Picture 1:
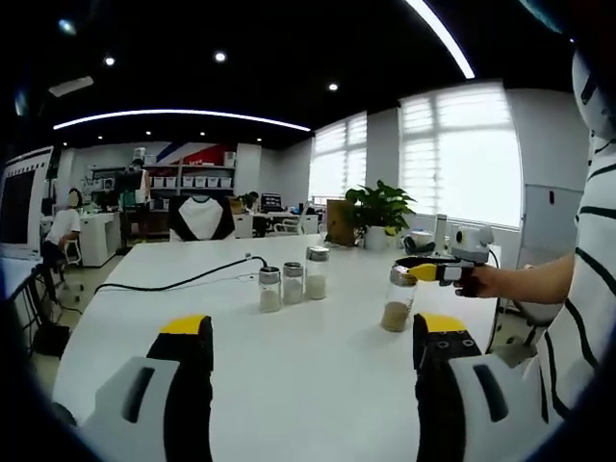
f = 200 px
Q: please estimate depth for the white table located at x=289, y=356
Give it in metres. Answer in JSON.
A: {"answer_m": 0.26}
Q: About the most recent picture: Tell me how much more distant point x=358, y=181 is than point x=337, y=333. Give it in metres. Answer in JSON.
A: {"answer_m": 2.98}
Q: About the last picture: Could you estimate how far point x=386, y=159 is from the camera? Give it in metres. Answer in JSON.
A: {"answer_m": 2.72}
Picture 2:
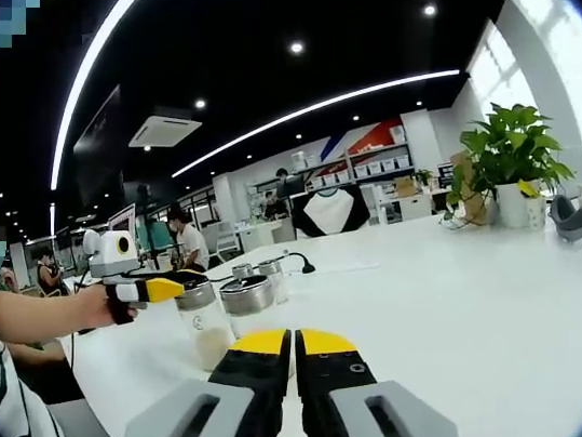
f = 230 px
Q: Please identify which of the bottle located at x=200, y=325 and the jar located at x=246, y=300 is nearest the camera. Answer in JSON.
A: {"answer": "jar"}
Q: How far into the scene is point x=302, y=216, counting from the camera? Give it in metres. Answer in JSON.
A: {"answer_m": 1.43}
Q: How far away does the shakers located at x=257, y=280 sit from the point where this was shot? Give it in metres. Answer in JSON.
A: {"answer_m": 0.23}
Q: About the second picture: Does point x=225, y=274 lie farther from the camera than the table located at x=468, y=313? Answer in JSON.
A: {"answer": true}
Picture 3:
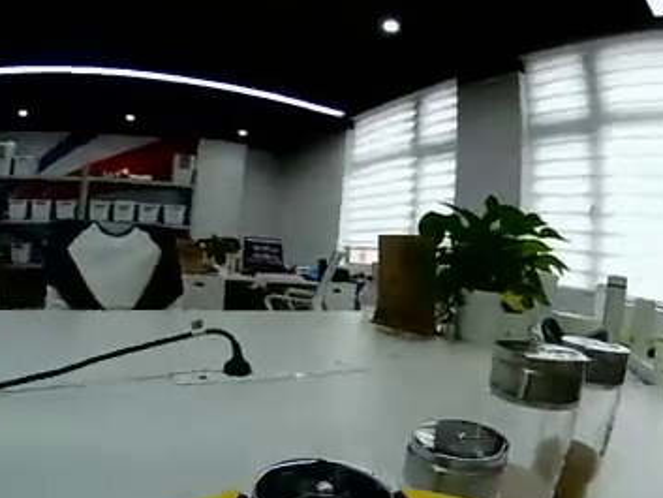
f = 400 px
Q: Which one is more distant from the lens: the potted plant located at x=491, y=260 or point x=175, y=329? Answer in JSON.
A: {"answer": "potted plant located at x=491, y=260"}
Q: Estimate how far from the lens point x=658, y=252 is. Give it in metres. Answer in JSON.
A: {"answer_m": 1.69}
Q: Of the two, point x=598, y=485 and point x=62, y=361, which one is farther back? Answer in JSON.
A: {"answer": "point x=62, y=361"}
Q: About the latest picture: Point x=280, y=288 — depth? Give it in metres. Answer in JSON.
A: {"answer_m": 3.17}
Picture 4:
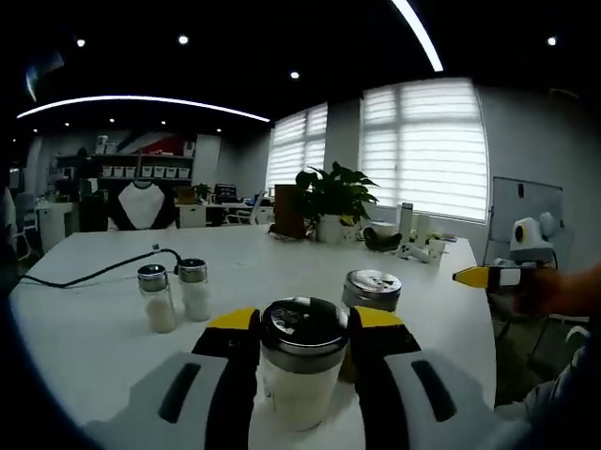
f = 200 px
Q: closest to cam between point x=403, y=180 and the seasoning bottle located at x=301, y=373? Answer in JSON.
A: {"answer": "seasoning bottle located at x=301, y=373"}
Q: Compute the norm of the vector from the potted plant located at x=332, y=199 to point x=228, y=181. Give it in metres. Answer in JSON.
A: {"answer_m": 4.96}
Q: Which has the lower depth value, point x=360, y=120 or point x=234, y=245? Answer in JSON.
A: {"answer": "point x=234, y=245"}
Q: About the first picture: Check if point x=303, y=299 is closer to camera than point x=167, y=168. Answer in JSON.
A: {"answer": true}
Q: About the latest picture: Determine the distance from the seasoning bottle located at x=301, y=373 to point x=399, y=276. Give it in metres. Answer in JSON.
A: {"answer_m": 0.50}
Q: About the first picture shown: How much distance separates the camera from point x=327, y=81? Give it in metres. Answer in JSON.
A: {"answer_m": 2.60}
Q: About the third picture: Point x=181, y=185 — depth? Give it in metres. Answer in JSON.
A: {"answer_m": 4.75}
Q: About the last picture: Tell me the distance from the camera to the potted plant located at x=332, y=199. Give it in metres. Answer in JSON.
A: {"answer_m": 0.86}
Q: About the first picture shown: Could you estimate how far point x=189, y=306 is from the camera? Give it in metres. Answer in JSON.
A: {"answer_m": 0.36}
